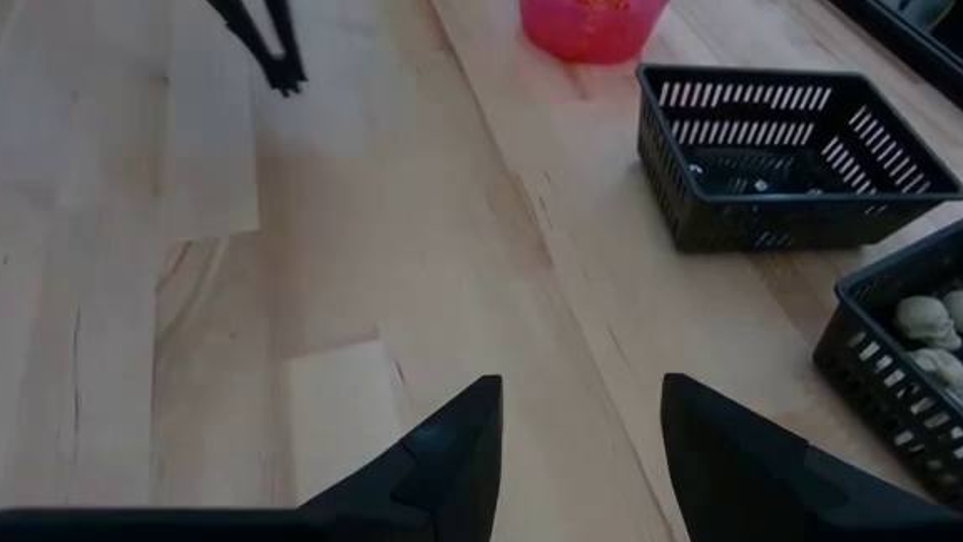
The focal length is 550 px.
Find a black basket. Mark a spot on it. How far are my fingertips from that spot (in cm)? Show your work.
Where the fingertips would meet: at (582, 392), depth ≈ 10.9 cm
Black basket: at (788, 164), depth ≈ 35.4 cm
Forward = object depth - fingertip depth = 35.4 - 10.9 = 24.5 cm
Right of the fingertips ≈ 15.9 cm
Down from the fingertips ≈ -10.6 cm
Straight-line distance = √(forward² + right² + down²) = √(24.5² + 15.9² + (-10.6)²) = 31.1 cm
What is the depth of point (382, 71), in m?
0.365
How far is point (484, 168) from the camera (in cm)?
32.1
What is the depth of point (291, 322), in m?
0.245
